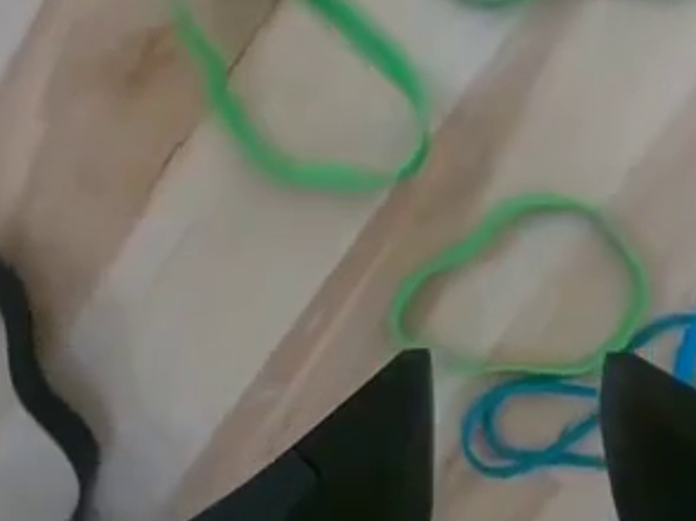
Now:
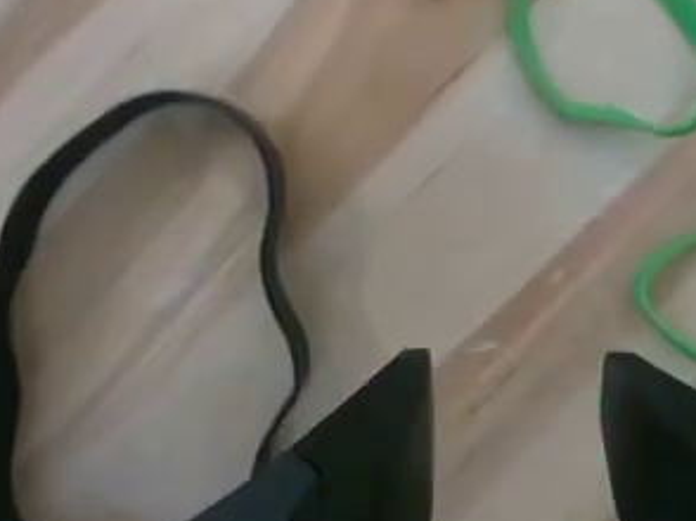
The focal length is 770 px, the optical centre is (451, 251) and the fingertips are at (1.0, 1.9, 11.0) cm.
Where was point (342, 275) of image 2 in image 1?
[111, 364]
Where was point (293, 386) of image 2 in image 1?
[78, 483]
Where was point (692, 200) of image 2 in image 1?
[425, 232]
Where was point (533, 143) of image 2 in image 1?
[264, 204]
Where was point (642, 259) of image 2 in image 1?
[390, 294]
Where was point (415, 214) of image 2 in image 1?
[168, 291]
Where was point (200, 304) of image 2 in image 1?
out of view
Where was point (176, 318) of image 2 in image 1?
out of view
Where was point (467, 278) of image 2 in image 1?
[231, 340]
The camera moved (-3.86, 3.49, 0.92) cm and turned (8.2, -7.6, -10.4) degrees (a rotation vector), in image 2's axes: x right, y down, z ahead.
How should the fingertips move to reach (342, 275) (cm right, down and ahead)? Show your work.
Same point in image 1: (111, 364)
Lens distortion: small
Without the rotation = (111, 364) rotated by (-8.2, 7.6, 10.4) degrees = (196, 417)
Parallax in x = 196 - 342 = -146 px
Pixels from centre = 196 - 451 = -255 px
Depth = (focal length · move right - pixels from centre · move ahead) / parallax = (770 · (-3.86) - (-255) · 0.92) / (-146) = (-2972.2 - (-234.6)) / (-146) = -2737.6 / (-146) = 18.8 cm
Right of the camera = (x - centre x) · depth / focal length = (342 - 451) · 18.8 / 770 = -2.7 cm
Down from the camera = (y - centre y) · depth / focal length = (275 - 251) · 18.8 / 770 = 0.6 cm
From the fingertips = (right, down, depth) - fingertips = (-2.7, 0.6, 18.8) - (1.0, 1.9, 11.0) = (-3.7, -1.3, 7.8) cm
Between the fingers? no
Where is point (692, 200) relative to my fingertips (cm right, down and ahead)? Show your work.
Same point in image 1: (425, 232)
Lens distortion: small
Without the rotation = (425, 232) rotated by (-8.2, 7.6, 10.4) degrees = (521, 347)
Parallax in x = 521 - 692 = -171 px
Pixels from centre = 521 - 451 = 70 px
Depth = (focal length · move right - pixels from centre · move ahead) / parallax = (770 · (-3.86) - 70 · 0.92) / (-171) = (-2972.2 - 64.4) / (-171) = -3036.6 / (-171) = 17.8 cm
Right of the camera = (x - centre x) · depth / focal length = (692 - 451) · 17.8 / 770 = 5.6 cm
Down from the camera = (y - centre y) · depth / focal length = (200 - 251) · 17.8 / 770 = -1.2 cm
From the fingertips = (right, down, depth) - fingertips = (5.6, -1.2, 17.8) - (1.0, 1.9, 11.0) = (4.6, -3.1, 6.8) cm
Between the fingers? no
